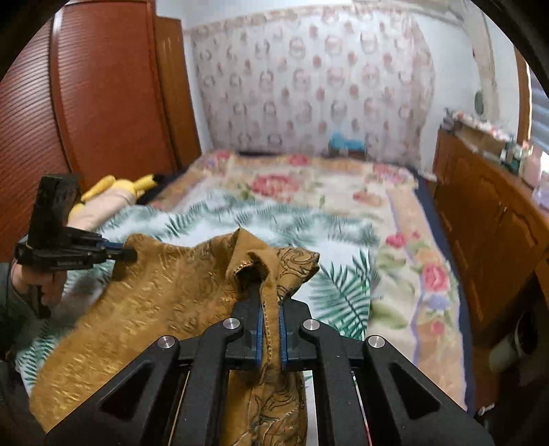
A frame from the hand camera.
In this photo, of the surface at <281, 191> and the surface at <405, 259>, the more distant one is the surface at <281, 191>.
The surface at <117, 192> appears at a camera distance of 432 millimetres.
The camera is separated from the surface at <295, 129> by 1827 millimetres.
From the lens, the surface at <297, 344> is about 71 millimetres away.
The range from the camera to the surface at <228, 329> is 74 millimetres.
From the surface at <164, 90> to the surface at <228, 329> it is 1499 millimetres.
